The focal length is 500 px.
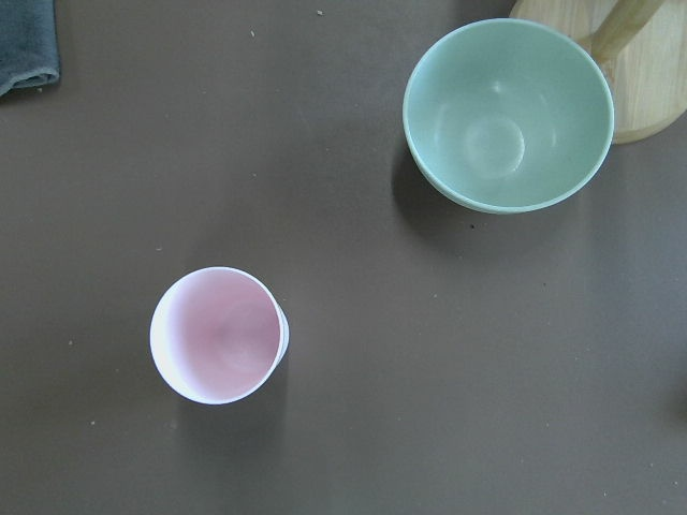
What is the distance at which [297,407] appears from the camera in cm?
35.1

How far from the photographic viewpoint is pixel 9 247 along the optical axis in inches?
15.06

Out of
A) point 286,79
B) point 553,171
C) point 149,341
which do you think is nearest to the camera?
point 553,171

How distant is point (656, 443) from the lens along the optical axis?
13.13 inches

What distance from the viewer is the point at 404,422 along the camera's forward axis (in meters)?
0.345

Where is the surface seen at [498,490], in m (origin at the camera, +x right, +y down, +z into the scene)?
(0.104, 0.158, 0.334)

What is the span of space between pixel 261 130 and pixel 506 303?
226 mm

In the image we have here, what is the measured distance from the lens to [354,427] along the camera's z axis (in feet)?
1.135

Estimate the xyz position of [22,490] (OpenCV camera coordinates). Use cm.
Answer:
(-23.0, 16.7, 35.1)

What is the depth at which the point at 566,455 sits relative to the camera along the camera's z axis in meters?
0.335

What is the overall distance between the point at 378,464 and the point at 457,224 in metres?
0.179

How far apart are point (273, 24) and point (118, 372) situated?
0.972 ft

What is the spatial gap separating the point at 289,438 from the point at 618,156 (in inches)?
12.46

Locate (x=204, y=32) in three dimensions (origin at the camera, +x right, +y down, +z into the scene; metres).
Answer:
(-0.114, -0.182, 0.404)

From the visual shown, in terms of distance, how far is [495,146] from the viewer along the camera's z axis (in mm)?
364

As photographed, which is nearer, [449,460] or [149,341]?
[449,460]

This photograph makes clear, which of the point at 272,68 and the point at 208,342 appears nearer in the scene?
the point at 208,342

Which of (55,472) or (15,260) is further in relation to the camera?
(15,260)

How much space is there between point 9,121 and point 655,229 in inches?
19.92

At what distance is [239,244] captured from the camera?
0.373 meters

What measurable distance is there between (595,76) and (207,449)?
0.363m

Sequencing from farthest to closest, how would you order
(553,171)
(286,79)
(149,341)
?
1. (286,79)
2. (149,341)
3. (553,171)

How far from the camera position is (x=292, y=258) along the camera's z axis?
0.369 m
